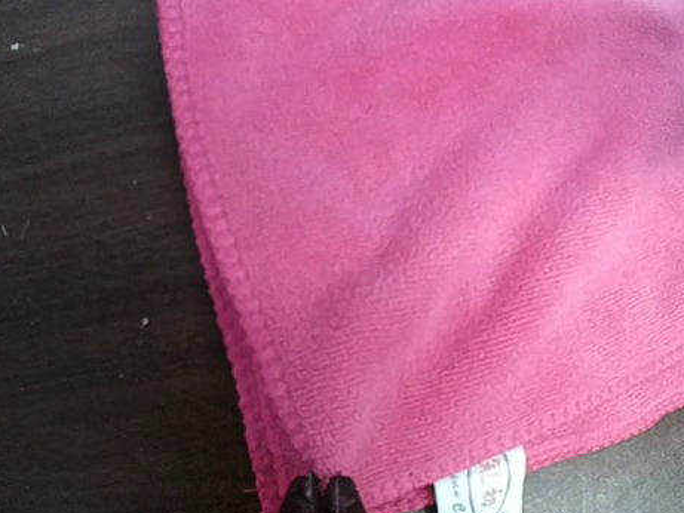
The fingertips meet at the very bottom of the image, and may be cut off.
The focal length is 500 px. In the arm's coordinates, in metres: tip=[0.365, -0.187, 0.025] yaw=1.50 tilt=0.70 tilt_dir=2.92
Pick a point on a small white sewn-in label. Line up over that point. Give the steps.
Small white sewn-in label: pixel (479, 498)
Where the gripper would land: (313, 482)
Offset right in the picture ≈ 0.040 m
Offset up in the picture ≈ -0.006 m
Picture right, in the arm's axes = (cos(yaw), sin(yaw)) = (cos(1.50), sin(1.50)) = (0.071, 0.997)
Picture up, in the arm's axes = (-sin(yaw), cos(yaw)) = (-0.997, 0.071)
Move = offset right · picture right + offset up · picture up = 0.040 · (0.071, 0.997) + (-0.006) · (-0.997, 0.071) = (0.009, 0.039) m
Target = tip + move = (0.365, -0.187) + (0.009, 0.039) = (0.374, -0.148) m
Distance to move = √(0.009² + 0.039²) = 0.040 m
Lined up before the move (within 0.02 m)? 0.040 ≥ 0.02, so no
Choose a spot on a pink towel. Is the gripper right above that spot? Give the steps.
Pink towel: pixel (484, 202)
Where the gripper would land: (313, 482)
Offset right in the picture ≈ 0.040 m
Offset up in the picture ≈ 0.067 m
Picture right, in the arm's axes = (cos(yaw), sin(yaw)) = (cos(1.50), sin(1.50)) = (0.071, 0.997)
Picture up, in the arm's axes = (-sin(yaw), cos(yaw)) = (-0.997, 0.071)
Move = offset right · picture right + offset up · picture up = 0.040 · (0.071, 0.997) + 0.067 · (-0.997, 0.071) = (-0.064, 0.045) m
Target = tip + move = (0.365, -0.187) + (-0.064, 0.045) = (0.301, -0.142) m
Distance to move = √((-0.064)² + 0.045²) = 0.078 m
Lined up (within 0.02 m)? 0.078 ≥ 0.02, so no
